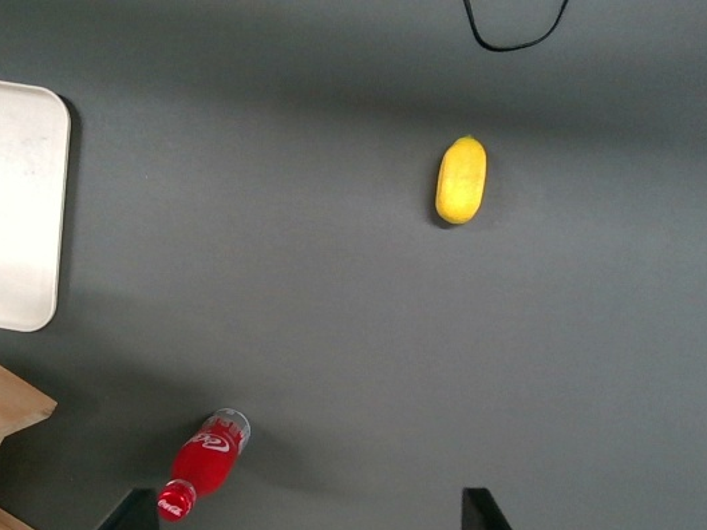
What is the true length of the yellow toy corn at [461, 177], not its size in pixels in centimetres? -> 9.0
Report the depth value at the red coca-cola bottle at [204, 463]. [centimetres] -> 47.8
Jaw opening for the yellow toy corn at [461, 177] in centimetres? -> 4.7
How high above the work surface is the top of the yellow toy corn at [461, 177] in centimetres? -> 4.9
